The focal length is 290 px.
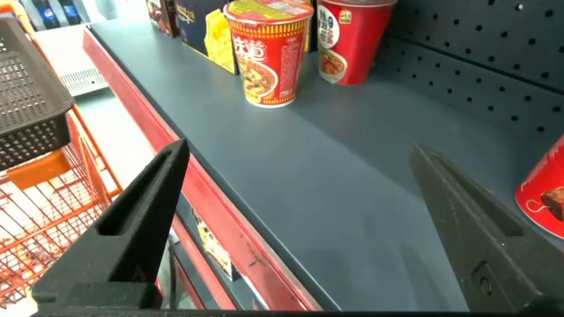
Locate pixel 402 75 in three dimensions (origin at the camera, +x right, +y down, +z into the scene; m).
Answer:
(0.182, -0.124, 0.436)

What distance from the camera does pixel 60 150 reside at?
0.509 m

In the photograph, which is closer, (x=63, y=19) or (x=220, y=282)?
(x=220, y=282)

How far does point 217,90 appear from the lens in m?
0.414

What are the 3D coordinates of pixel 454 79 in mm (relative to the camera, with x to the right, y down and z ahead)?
(231, -104, 386)

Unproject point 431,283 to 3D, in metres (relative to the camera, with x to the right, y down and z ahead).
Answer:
(0.116, 0.097, 0.222)

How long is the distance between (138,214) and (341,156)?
0.855 feet

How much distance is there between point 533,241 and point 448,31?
374 mm

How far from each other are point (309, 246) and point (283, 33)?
23.3 cm

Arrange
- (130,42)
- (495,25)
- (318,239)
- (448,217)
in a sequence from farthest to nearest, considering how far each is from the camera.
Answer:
(130,42), (495,25), (318,239), (448,217)

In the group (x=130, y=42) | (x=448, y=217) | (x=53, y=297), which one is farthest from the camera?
(x=130, y=42)

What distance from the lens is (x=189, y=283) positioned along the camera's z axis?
945 millimetres

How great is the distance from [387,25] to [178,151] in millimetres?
405

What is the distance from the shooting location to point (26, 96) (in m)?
0.489

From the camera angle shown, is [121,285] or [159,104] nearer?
[121,285]

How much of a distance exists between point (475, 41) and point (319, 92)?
7.77 inches

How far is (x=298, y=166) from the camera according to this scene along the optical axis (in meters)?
0.309

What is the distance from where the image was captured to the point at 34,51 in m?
0.562

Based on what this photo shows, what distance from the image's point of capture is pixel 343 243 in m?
0.247

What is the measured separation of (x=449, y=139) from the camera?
13.37 inches

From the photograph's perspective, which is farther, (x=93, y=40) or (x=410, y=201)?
(x=93, y=40)

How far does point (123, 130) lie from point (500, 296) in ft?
6.048

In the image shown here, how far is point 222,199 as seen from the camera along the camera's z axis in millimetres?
284
